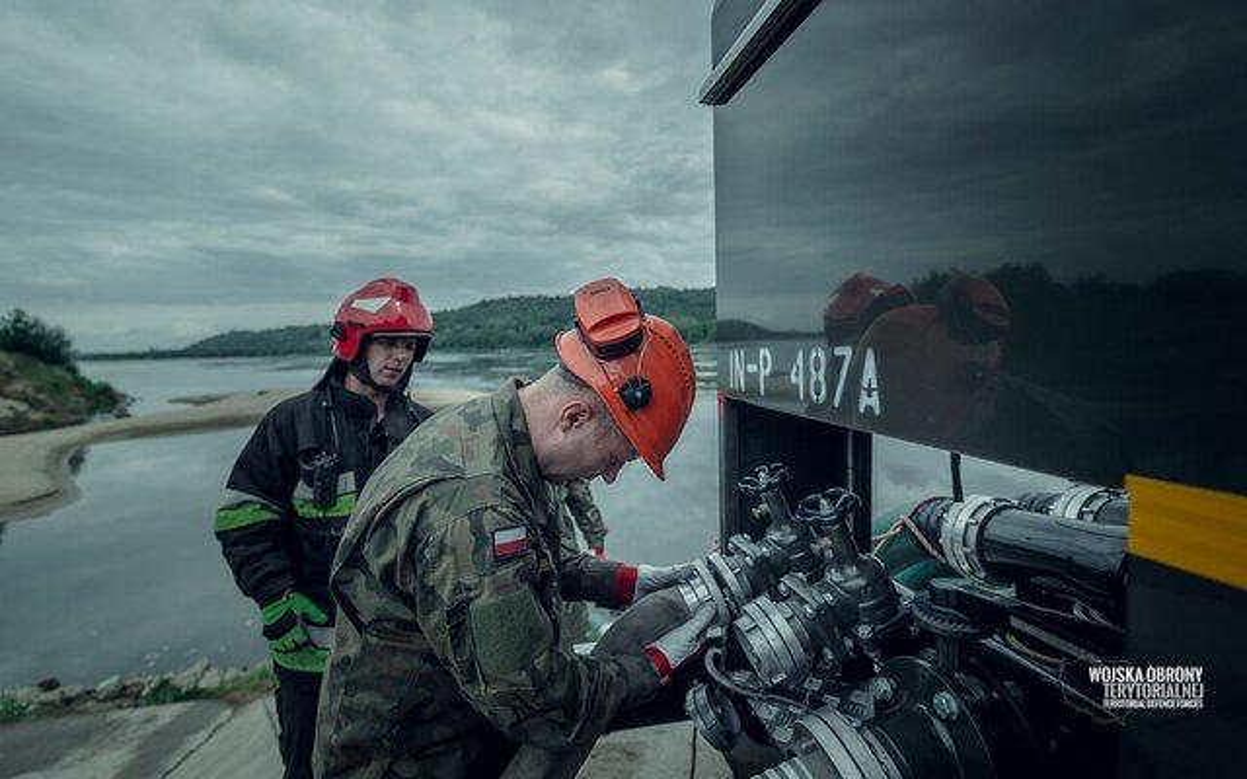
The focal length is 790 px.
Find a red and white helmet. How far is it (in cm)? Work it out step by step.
Pixel: (380, 318)
Opposite edges: (330, 330), (427, 310)
Apparent size = sqrt((427 - 330)^2 + (330 - 310)^2) = 99 px
Physical size: about 25.8 cm
Distance from the camera = focal length * physical size / apparent size = 790 * 25.8 / 99 = 205.9 cm
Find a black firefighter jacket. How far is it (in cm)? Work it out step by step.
Pixel: (304, 487)
Opposite edges: (242, 591), (361, 396)
Apparent size = sqrt((361 - 242)^2 + (591 - 396)^2) = 228 px
Physical size: about 56.1 cm
Distance from the camera = focal length * physical size / apparent size = 790 * 56.1 / 228 = 194.4 cm
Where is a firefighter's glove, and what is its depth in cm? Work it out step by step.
Pixel: (295, 631)
Opposite edges: (283, 593), (308, 670)
Apparent size = sqrt((308 - 283)^2 + (670 - 593)^2) = 81 px
Physical size: about 19.5 cm
Distance from the camera = focal length * physical size / apparent size = 790 * 19.5 / 81 = 190.2 cm
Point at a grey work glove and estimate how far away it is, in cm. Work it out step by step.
Pixel: (680, 643)
Opposite edges: (657, 668), (714, 608)
Apparent size = sqrt((714 - 657)^2 + (668 - 608)^2) = 83 px
Physical size: about 14.9 cm
Distance from the camera = focal length * physical size / apparent size = 790 * 14.9 / 83 = 141.8 cm
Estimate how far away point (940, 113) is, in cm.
95.9
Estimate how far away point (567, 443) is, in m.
1.344
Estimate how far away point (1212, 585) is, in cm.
70.1
